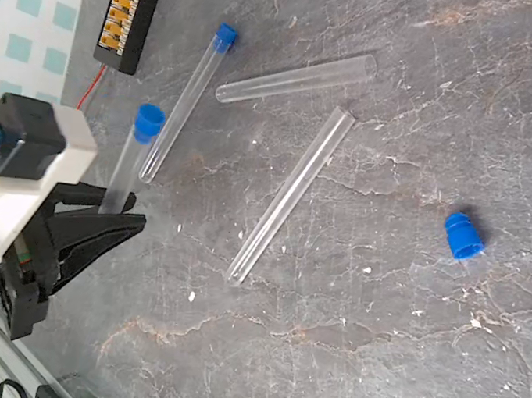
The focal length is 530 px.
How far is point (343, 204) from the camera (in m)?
0.347
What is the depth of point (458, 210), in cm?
29.2
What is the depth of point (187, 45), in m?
0.499
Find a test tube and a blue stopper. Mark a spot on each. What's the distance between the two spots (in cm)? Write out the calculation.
Test tube: pixel (340, 121), depth ≈ 35.9 cm
Blue stopper: pixel (465, 241), depth ≈ 27.6 cm
Offset across the image ≈ 9.0 cm
Depth offset = 35.9 - 27.6 = 8.3 cm
Total distance = sqrt(offset across the image^2 + depth offset^2) = sqrt(9.0^2 + 8.3^2) = 12.2 cm
